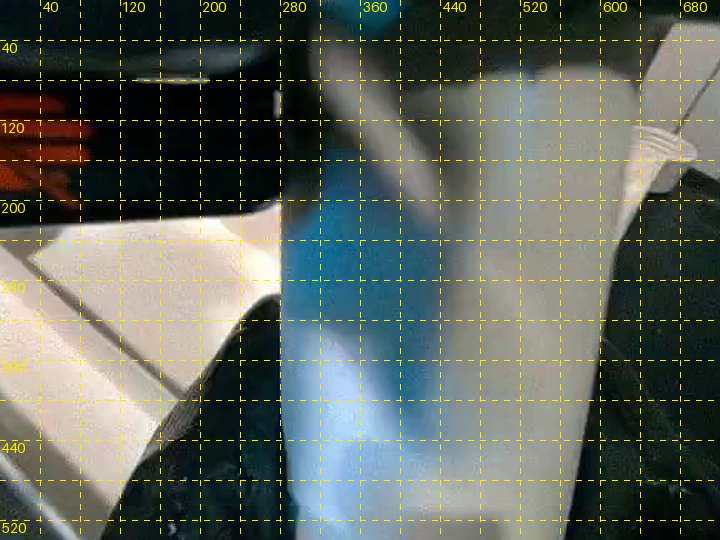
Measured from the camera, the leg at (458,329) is 6.1 cm away.
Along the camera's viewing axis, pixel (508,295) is 6.0 cm out.
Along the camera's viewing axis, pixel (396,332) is 6.2 cm out.
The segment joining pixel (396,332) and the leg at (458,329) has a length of 0.7 cm.
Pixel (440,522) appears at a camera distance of 6.9 cm.
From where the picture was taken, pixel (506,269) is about 5.9 cm away.
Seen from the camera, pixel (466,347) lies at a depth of 6.1 cm.
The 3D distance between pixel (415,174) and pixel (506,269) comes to 1.5 cm.
